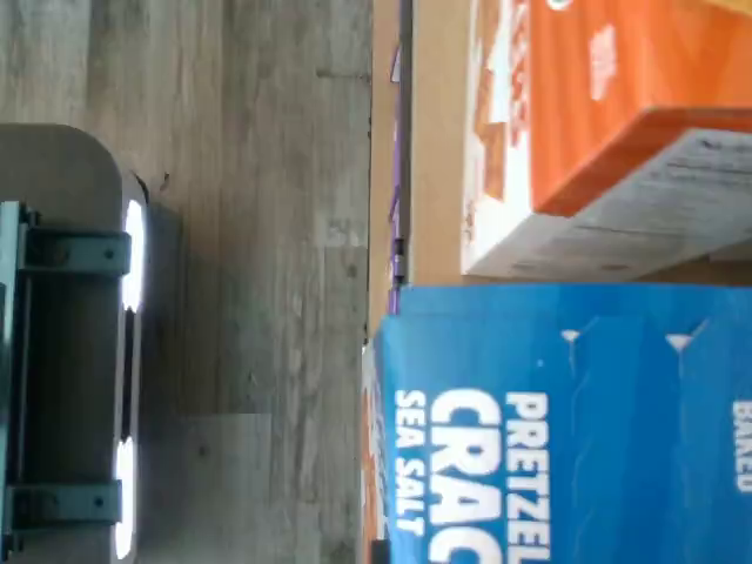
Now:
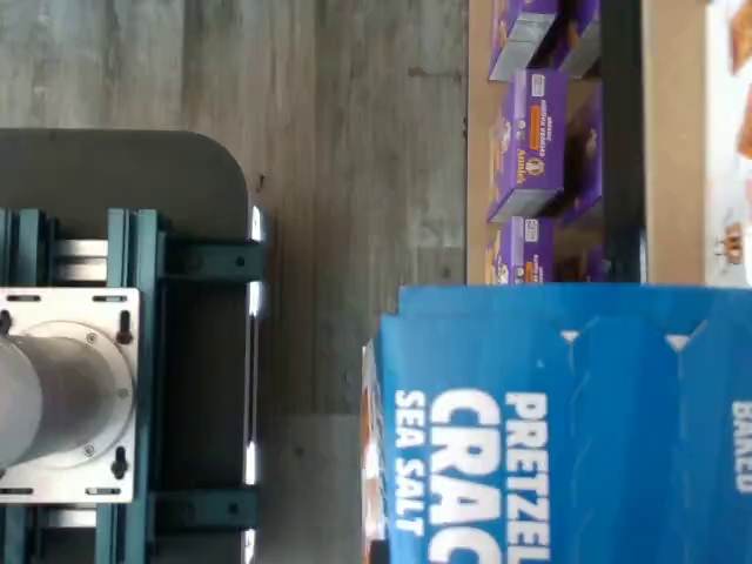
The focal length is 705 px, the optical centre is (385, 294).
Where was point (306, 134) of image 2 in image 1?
[212, 133]
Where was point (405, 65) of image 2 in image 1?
[313, 66]
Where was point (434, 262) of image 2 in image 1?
[340, 261]
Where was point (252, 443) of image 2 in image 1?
[129, 439]
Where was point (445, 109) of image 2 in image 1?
[353, 110]
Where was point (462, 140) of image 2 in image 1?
[367, 140]
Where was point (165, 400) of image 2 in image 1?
[31, 394]
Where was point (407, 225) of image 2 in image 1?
[313, 224]
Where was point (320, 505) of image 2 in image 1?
[222, 505]
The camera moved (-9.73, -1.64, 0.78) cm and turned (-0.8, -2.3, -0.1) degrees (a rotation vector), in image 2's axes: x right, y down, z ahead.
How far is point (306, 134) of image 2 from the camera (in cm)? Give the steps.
Match in image 1: (212, 133)
Lens distortion: small
Corrected for the turn = (212, 133) rotated by (0.8, 2.3, 0.1) degrees = (242, 124)
Parallax in x = 242 - 306 = -64 px
Pixels from centre = 242 - 385 = -143 px
Depth = (focal length * move right - pixels from centre * move ahead) / parallax = (705 * (-9.73) - (-143) * 0.78) / (-64) = (-6859.65 - (-111.54)) / (-64) = -6748.11 / (-64) = 105.4 cm
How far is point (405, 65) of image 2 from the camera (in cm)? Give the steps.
Match in image 1: (313, 66)
Lens distortion: small
Corrected for the turn = (313, 66) rotated by (0.8, 2.3, 0.1) degrees = (342, 56)
Parallax in x = 342 - 405 = -63 px
Pixels from centre = 342 - 385 = -43 px
Depth = (focal length * move right - pixels from centre * move ahead) / parallax = (705 * (-9.73) - (-43) * 0.78) / (-63) = (-6859.65 - (-33.54)) / (-63) = -6826.11 / (-63) = 108.4 cm
